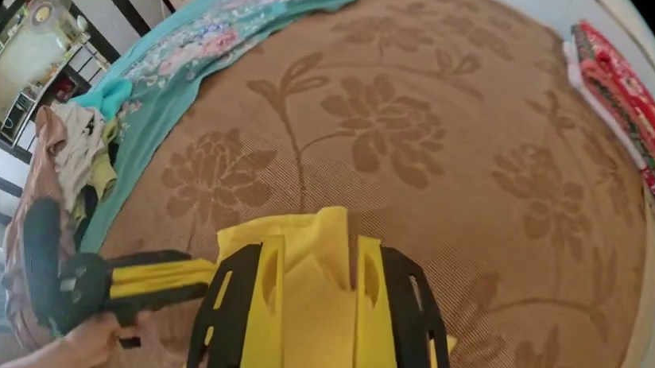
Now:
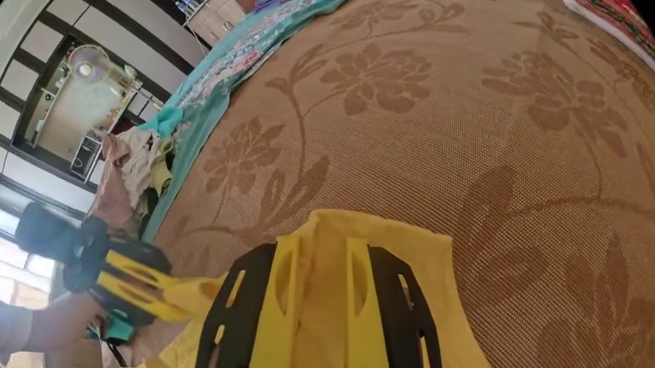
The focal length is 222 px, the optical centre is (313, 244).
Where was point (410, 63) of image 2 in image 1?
[426, 122]
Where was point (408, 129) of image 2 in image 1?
[420, 211]
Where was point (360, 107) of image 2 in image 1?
[371, 164]
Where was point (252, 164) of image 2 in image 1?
[232, 196]
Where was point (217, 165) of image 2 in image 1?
[181, 182]
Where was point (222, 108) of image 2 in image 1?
[186, 99]
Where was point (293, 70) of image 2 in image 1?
[286, 77]
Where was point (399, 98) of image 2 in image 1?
[414, 168]
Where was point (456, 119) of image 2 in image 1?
[464, 211]
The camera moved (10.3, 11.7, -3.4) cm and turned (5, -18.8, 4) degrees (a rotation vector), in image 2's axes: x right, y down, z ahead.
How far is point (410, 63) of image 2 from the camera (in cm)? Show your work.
In image 1: (426, 122)
Lens distortion: too large to triangulate
Depth: about 28.9 cm
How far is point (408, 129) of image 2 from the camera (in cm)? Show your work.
In image 1: (420, 211)
Lens distortion: too large to triangulate
Depth: about 25.9 cm
